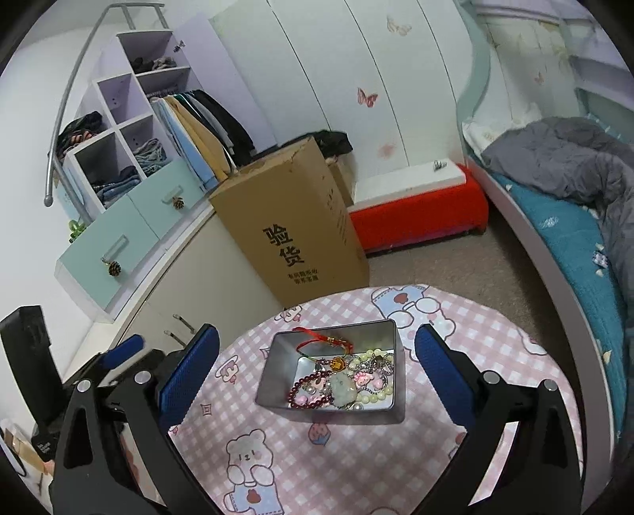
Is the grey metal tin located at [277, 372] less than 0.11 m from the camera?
no

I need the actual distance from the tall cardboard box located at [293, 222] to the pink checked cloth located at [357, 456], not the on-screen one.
~0.847 m

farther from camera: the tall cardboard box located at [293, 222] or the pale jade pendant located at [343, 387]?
the tall cardboard box

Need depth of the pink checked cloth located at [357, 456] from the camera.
~0.188 m

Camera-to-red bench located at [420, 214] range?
~1.193 m

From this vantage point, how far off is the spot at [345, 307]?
~0.356 m

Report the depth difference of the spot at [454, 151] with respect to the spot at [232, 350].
~0.850 m

